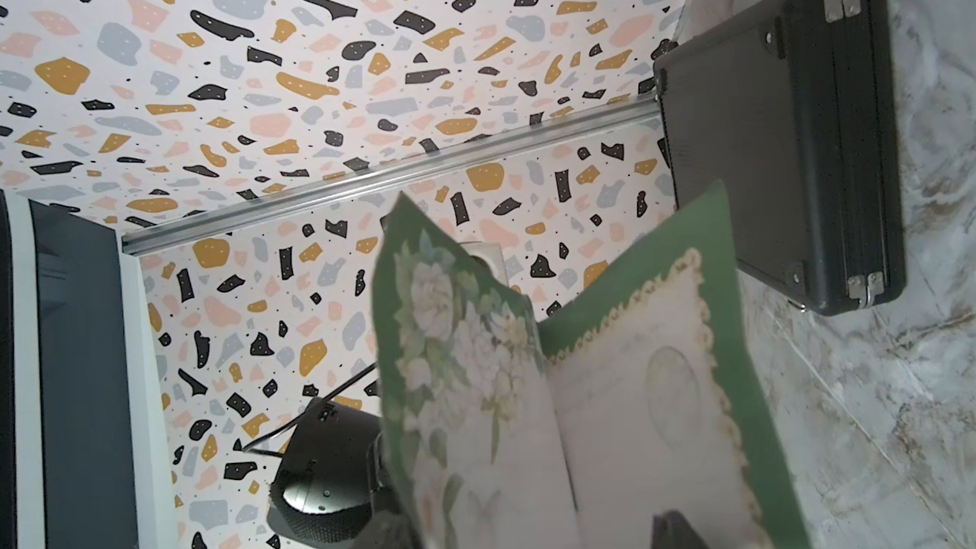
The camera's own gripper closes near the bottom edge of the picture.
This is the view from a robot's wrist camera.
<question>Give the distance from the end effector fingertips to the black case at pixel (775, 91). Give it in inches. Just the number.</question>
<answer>13.0</answer>
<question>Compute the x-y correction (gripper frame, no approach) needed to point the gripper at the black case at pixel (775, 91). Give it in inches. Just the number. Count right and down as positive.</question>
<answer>[6.4, -1.1]</answer>
